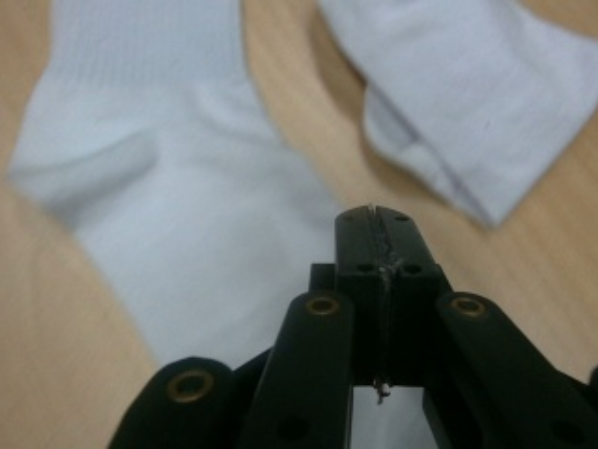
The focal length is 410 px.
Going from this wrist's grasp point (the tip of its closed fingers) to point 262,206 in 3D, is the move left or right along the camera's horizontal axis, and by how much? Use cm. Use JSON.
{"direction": "left", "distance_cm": 3.0}

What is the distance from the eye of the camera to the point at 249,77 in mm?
164

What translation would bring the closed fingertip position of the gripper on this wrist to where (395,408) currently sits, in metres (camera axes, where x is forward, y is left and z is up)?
(0.012, -0.012, -0.051)

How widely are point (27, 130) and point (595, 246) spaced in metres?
0.222

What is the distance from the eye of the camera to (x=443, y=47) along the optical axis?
147 millimetres

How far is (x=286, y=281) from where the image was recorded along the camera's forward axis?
0.145m

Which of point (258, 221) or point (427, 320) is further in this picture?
point (258, 221)

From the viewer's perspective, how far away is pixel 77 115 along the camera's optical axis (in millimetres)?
152

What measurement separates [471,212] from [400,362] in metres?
0.094

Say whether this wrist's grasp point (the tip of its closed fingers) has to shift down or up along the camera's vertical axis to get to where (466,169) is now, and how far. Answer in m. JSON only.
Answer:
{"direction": "up", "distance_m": 0.027}

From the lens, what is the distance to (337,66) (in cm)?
16.8

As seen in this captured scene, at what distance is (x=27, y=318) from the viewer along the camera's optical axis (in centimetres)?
13.8

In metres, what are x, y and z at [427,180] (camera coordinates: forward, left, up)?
(0.151, -0.049, 0.017)

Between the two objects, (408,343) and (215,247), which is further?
(215,247)

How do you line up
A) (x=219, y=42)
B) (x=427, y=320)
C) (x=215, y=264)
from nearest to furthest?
(x=427, y=320), (x=215, y=264), (x=219, y=42)

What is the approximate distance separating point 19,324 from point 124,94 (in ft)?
0.283

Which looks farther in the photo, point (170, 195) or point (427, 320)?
point (170, 195)

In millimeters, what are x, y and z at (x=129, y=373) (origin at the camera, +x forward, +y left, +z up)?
(136, 54, -48)

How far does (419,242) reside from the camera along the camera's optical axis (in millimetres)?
88

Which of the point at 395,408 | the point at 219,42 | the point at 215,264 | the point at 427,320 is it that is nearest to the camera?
the point at 427,320

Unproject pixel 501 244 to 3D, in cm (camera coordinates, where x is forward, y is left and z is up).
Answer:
(15.4, -8.0, -0.8)

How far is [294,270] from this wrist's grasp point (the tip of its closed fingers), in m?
0.040

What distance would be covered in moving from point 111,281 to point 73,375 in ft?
0.101

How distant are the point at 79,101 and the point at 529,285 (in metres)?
0.183

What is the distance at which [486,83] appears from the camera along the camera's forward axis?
0.475 ft

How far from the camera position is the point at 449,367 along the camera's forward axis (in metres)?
0.066

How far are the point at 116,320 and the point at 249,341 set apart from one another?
44mm
